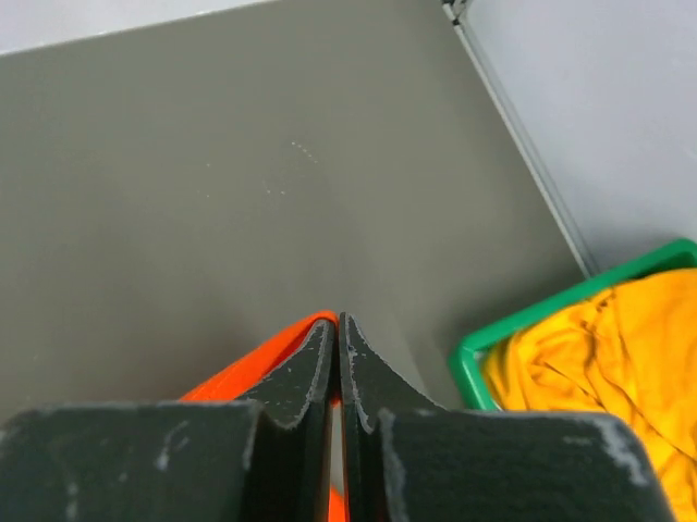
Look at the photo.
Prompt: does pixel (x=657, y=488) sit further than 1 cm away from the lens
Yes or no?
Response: Yes

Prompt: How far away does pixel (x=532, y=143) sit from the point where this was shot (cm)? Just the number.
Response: 49.1

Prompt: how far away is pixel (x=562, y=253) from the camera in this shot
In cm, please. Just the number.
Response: 41.2

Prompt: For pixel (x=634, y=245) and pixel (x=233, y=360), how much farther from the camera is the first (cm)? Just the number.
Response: 9.0

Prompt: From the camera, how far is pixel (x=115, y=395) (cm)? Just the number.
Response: 31.0

